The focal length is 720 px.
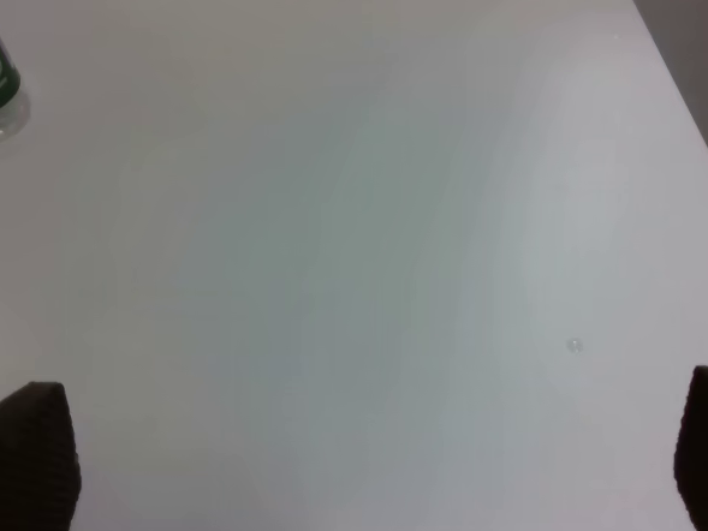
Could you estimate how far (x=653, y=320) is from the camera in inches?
15.28

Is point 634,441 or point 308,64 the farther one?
point 308,64

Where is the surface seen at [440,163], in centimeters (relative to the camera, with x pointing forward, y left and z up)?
(45.8, -5.5, 6.4)

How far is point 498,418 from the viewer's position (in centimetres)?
35.5

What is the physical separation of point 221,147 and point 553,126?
8.54 inches

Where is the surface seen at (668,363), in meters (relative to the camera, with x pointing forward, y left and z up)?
(0.372, -0.161, -0.050)

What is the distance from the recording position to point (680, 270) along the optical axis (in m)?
0.407

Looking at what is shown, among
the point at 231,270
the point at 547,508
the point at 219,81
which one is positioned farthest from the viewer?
the point at 219,81

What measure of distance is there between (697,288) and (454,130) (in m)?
0.176

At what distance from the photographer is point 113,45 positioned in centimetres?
52.8

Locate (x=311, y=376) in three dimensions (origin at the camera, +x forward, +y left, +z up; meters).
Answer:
(0.368, 0.021, -0.057)

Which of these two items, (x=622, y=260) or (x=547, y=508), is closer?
(x=547, y=508)

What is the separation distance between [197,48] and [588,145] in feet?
0.922

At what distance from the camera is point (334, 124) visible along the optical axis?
1.573 ft

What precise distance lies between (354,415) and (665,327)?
0.565 ft

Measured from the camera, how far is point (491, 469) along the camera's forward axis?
33.9 centimetres

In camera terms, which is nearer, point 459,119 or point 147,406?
point 147,406

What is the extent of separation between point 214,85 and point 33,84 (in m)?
0.124

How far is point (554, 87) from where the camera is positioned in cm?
50.0

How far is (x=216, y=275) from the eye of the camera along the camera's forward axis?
0.406 meters

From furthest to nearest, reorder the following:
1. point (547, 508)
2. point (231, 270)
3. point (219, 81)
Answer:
point (219, 81), point (231, 270), point (547, 508)

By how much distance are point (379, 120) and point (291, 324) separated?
167 mm

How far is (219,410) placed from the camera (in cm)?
35.7
